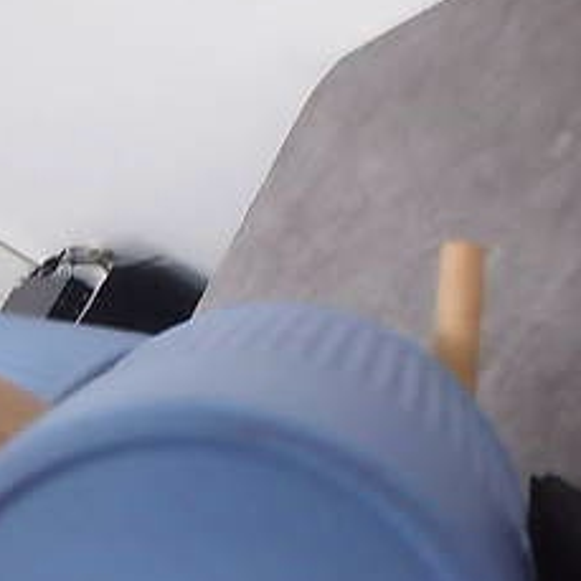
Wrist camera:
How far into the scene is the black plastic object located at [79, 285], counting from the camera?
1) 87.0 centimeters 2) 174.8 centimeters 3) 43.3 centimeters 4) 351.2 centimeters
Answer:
2
